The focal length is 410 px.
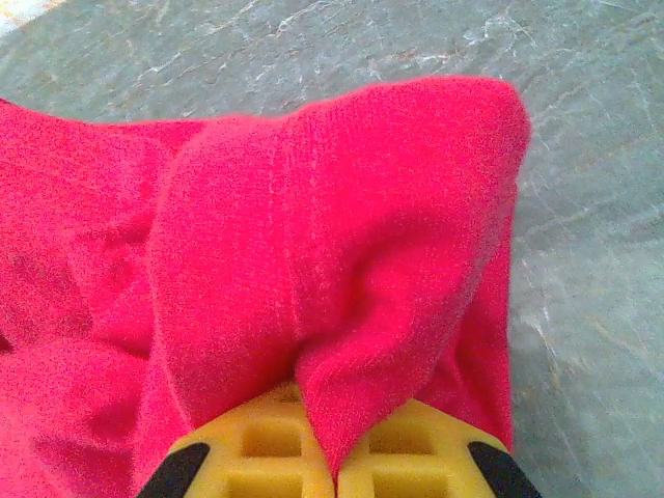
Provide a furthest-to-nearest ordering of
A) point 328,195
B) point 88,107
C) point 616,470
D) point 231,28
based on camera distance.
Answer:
point 88,107 > point 231,28 > point 616,470 > point 328,195

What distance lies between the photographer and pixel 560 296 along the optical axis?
167 mm

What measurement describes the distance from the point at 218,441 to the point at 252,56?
276 mm

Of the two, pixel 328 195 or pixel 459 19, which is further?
pixel 459 19

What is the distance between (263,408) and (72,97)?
15.90 inches

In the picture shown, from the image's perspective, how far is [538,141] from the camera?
0.616ft

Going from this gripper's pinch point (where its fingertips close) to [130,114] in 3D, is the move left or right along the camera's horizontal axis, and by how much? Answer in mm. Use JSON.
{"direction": "left", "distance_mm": 165}

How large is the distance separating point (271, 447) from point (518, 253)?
0.474ft

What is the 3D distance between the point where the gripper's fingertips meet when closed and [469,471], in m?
0.04

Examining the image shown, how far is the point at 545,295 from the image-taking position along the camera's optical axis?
16.9 cm

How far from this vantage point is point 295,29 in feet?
0.90

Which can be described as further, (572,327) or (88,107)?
(88,107)

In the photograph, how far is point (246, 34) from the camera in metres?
0.29

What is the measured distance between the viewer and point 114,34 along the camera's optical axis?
1.201 ft

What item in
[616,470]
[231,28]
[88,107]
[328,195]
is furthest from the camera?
[88,107]

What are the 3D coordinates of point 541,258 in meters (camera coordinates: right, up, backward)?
(0.088, -0.006, -0.174)

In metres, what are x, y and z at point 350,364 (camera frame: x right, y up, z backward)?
(0.002, -0.018, -0.060)

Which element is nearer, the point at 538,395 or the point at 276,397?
the point at 276,397

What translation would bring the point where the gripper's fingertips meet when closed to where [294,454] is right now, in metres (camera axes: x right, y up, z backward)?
(-0.008, -0.001, 0.023)

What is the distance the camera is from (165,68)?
0.32 m

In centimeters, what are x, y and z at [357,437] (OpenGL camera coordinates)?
(0.3, -3.0, -6.3)

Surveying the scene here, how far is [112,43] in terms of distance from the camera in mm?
363

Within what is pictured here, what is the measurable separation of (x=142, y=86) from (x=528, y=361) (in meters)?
0.34

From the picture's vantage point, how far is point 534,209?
18.0cm

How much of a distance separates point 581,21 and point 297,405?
8.80 inches

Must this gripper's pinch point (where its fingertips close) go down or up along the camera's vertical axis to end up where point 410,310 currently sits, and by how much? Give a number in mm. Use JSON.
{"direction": "up", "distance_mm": 26}

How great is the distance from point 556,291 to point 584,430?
53mm
